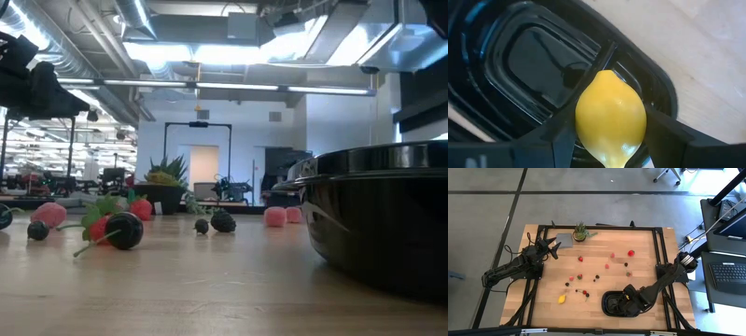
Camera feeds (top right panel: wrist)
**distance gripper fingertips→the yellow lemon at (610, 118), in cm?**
2.5

